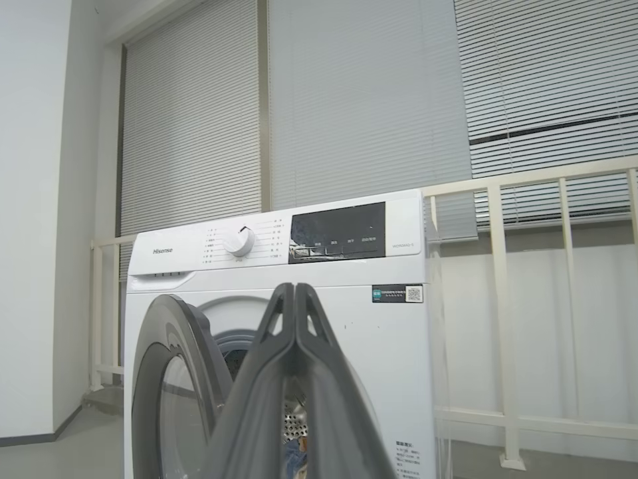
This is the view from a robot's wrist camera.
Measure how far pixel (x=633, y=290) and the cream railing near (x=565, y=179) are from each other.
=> 0.373 meters
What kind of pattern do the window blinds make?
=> The blinds make a pattern of thin horizontal lines.
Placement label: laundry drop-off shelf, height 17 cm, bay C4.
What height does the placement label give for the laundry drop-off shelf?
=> The label gives a height of 17 cm.
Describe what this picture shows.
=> A dark gripper points toward a white front-loading washing machine with its door open, in front of a pale railing and windows covered by blinds.
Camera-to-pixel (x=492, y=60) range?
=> 1.177 meters
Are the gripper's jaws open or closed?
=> Closed, with tips together
